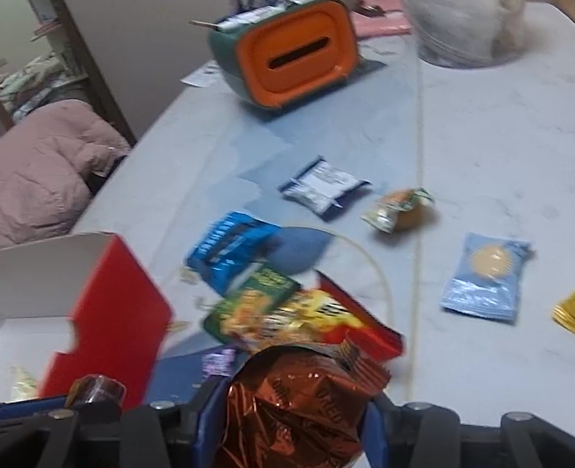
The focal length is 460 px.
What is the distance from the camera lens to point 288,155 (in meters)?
0.59

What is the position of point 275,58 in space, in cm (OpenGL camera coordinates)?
(-1.7, 24.8, -62.2)

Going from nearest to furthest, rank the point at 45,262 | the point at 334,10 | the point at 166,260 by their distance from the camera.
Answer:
the point at 45,262
the point at 166,260
the point at 334,10

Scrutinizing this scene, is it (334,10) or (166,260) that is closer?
(166,260)

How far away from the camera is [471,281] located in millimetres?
350

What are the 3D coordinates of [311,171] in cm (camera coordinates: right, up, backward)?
(2.7, 6.9, -51.2)

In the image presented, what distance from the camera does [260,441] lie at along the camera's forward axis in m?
0.12

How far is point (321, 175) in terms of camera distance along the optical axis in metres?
0.50

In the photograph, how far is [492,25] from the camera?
58.7 cm

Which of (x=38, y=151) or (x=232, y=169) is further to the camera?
(x=38, y=151)

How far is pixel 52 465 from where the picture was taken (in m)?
0.07

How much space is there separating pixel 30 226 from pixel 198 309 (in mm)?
745

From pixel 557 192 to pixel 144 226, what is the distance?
0.48 metres

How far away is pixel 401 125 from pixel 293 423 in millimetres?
508

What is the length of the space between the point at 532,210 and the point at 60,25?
3108mm

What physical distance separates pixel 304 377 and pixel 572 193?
0.40 meters

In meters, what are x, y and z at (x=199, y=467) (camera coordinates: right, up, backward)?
(-0.019, -0.050, -0.090)

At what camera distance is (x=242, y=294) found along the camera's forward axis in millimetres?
413

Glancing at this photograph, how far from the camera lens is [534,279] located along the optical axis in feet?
1.13

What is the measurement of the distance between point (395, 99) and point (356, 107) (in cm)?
5.6

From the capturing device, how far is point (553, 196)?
40.3 cm

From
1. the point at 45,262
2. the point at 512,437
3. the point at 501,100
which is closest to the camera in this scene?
the point at 512,437
